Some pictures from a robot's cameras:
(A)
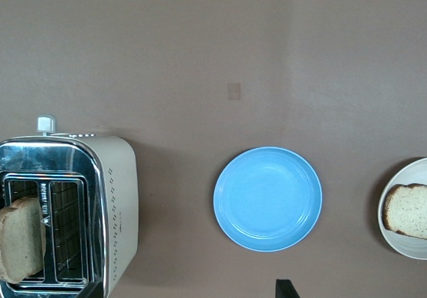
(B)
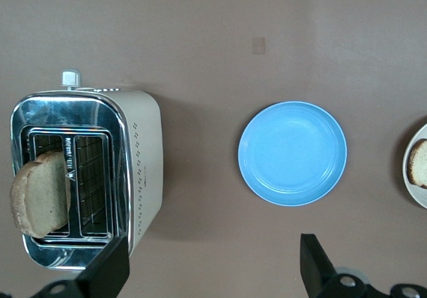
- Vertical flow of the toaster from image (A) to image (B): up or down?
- up
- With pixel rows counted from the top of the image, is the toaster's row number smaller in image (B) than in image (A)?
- yes
